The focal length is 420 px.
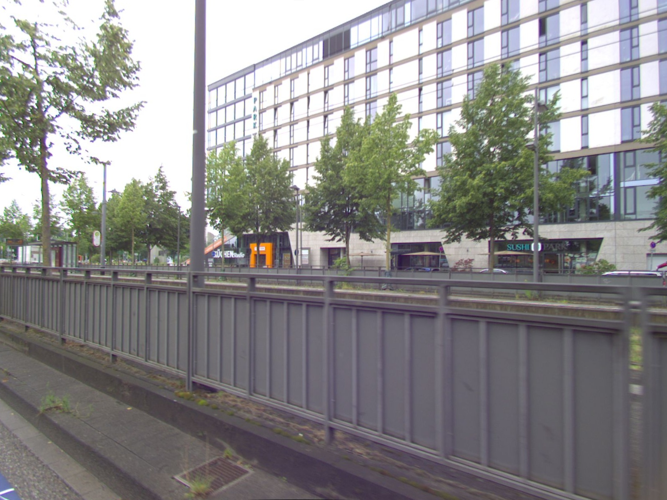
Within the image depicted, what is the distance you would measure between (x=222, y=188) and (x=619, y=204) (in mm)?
29404

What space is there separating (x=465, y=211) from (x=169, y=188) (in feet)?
129

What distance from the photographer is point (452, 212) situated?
24414 millimetres

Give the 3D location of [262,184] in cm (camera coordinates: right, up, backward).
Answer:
(-592, 520, -3376)

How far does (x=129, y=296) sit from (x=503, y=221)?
21.3m

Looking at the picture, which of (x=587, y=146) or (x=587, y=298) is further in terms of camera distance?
(x=587, y=146)

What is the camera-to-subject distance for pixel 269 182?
34039 mm

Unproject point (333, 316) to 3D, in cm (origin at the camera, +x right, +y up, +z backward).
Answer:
(-1, -161, -1040)

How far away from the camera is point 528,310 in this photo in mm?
10553

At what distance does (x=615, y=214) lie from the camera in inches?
1298

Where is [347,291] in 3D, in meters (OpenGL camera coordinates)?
(0.46, -1.43, -14.66)

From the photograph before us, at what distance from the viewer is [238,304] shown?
13.1m

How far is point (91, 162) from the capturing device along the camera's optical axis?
7.80 m

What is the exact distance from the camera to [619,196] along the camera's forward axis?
32.8 metres

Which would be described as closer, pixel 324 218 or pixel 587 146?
pixel 324 218

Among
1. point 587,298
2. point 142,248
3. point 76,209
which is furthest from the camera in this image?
point 142,248

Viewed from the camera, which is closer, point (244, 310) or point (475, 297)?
point (244, 310)

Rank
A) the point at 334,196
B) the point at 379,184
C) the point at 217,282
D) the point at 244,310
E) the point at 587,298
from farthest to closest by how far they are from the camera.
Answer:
the point at 334,196, the point at 217,282, the point at 379,184, the point at 587,298, the point at 244,310

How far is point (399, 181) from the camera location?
1514 centimetres

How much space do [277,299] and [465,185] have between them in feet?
46.3

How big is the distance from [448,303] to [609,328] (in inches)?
147

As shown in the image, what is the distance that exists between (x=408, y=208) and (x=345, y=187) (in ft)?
53.6

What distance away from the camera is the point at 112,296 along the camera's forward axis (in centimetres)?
1518
